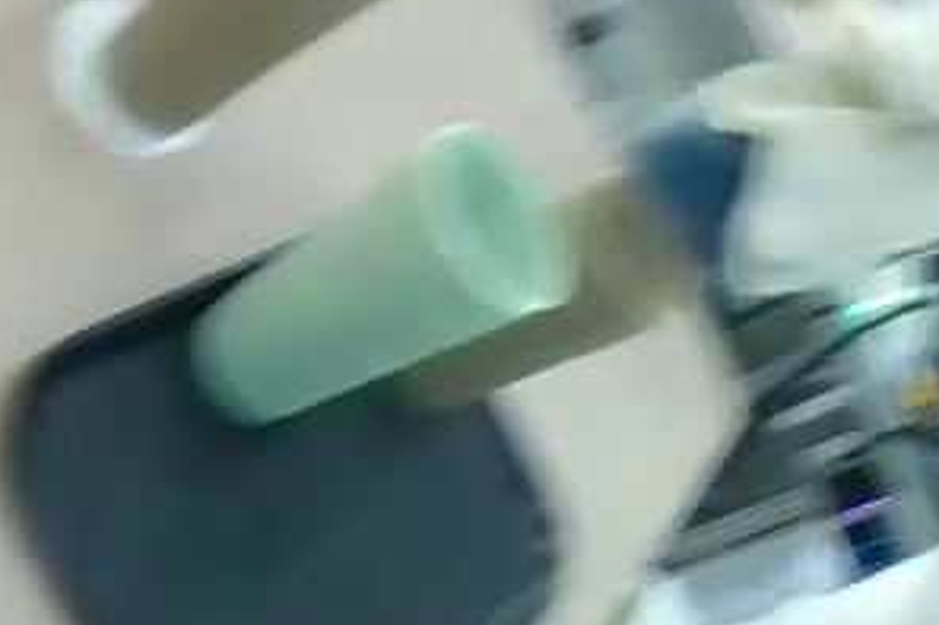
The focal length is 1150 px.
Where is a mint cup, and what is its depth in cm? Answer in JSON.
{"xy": [448, 249], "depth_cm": 44.5}
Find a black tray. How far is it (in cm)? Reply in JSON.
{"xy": [299, 594], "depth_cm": 54.5}
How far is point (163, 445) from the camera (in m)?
0.516
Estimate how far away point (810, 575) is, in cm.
225.2
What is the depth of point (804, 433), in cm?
263.3
